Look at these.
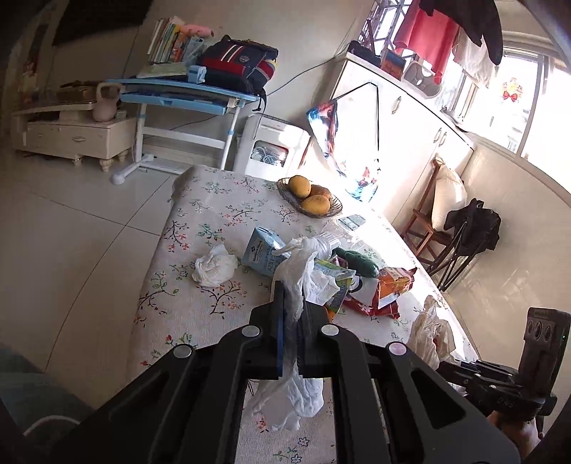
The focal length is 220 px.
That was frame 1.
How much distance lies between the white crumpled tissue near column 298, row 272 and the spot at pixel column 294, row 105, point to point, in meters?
A string stretched from the white crumpled tissue near column 298, row 272 to the spot at pixel column 294, row 105 would measure 1.369 metres.
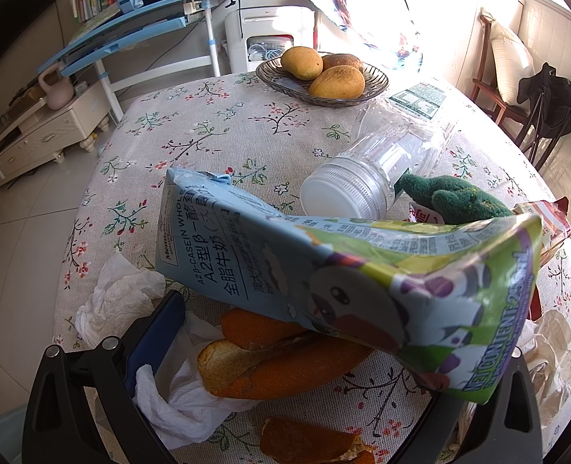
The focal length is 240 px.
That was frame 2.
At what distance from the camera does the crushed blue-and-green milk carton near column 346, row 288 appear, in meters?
The estimated depth of the crushed blue-and-green milk carton near column 346, row 288 from the camera is 0.045 metres.
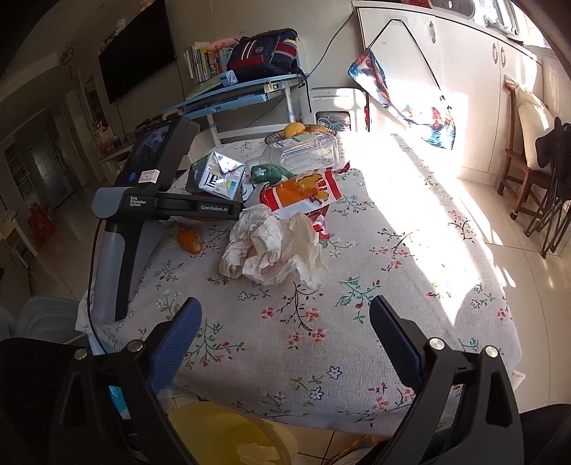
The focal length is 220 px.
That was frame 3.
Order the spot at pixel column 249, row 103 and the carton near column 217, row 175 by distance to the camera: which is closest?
Measured from the camera, the closer of the spot at pixel column 249, row 103 and the carton near column 217, row 175 is the carton near column 217, row 175.
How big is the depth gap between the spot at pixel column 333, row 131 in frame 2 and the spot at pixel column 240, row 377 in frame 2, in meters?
The depth of the spot at pixel column 333, row 131 in frame 2 exceeds that of the spot at pixel column 240, row 377 in frame 2 by 0.112 metres.
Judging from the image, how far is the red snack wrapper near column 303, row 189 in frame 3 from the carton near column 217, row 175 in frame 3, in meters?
distance from the red snack wrapper near column 303, row 189 in frame 3 to the carton near column 217, row 175 in frame 3 is roughly 0.092 metres
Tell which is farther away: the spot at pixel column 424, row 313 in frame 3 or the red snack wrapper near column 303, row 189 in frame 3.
Comparing how far the spot at pixel column 424, row 313 in frame 3 and the red snack wrapper near column 303, row 189 in frame 3 are from the camera, the farther is the red snack wrapper near column 303, row 189 in frame 3.
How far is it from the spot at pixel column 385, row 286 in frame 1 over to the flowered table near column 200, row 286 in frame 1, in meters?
The spot at pixel column 385, row 286 in frame 1 and the flowered table near column 200, row 286 in frame 1 are 0.224 metres apart.
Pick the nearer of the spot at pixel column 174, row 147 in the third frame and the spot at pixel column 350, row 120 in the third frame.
Looking at the spot at pixel column 174, row 147 in the third frame and the spot at pixel column 350, row 120 in the third frame, the camera sits closer to the spot at pixel column 174, row 147 in the third frame.
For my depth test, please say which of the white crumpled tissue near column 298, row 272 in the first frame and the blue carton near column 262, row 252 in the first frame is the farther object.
Measured from the camera, the farther of the white crumpled tissue near column 298, row 272 in the first frame and the blue carton near column 262, row 252 in the first frame is the blue carton.
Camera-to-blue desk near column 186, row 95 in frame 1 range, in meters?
The blue desk near column 186, row 95 in frame 1 has a depth from the camera of 0.791 metres.
